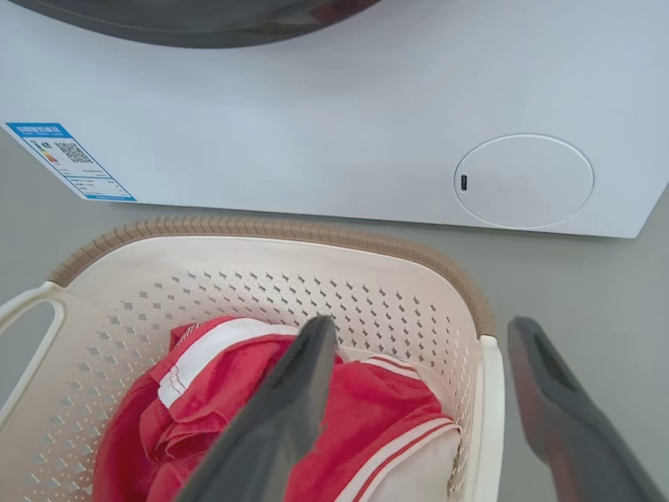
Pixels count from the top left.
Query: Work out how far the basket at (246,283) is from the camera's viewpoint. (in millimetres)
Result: 357 millimetres.
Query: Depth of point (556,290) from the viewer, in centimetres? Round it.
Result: 40 centimetres.
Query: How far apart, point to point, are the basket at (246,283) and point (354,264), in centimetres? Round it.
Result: 10 centimetres.
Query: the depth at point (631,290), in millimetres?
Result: 373 millimetres.
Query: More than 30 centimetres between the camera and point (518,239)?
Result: Yes.
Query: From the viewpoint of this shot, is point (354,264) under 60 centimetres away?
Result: Yes.
